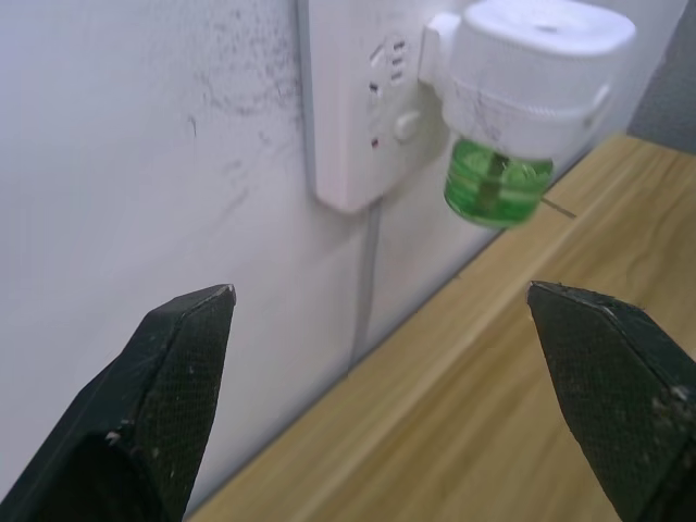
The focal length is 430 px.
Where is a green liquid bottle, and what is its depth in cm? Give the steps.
Pixel: (494, 189)
Edges: (448, 176), (541, 198)
Apparent size = √((541 − 448)² + (198 − 176)²) = 96 px
Real size ≈ 4.4 cm
Depth = focal length × real size ÷ apparent size = 430 × 4.4 ÷ 96 = 19.7 cm
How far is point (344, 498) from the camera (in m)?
0.285
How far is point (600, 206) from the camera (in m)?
0.485
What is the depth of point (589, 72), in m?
0.140
